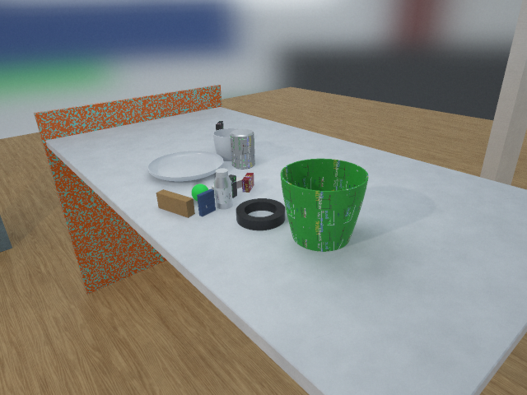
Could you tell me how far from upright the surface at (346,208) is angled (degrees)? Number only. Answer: 9
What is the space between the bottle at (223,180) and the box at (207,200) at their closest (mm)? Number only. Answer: 10
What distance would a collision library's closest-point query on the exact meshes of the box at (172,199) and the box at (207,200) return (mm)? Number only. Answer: 14
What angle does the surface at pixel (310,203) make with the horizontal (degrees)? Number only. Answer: 83
